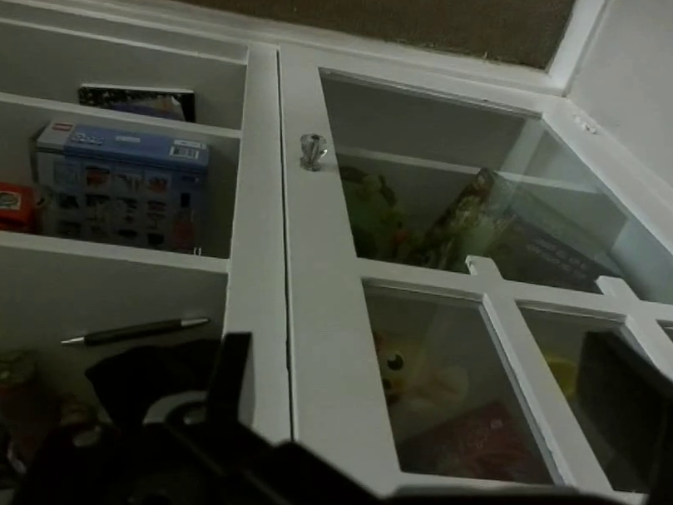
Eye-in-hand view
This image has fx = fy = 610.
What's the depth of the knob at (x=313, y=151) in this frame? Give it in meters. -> 0.617 m or so.
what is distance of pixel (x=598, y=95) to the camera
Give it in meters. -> The depth is 0.963 m.
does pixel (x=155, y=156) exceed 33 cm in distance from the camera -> yep
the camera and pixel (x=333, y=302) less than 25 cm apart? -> nope
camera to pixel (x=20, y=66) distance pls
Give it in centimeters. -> Its depth is about 101.6 cm.
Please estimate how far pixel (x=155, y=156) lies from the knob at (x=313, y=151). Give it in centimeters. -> Approximately 19.9 cm.
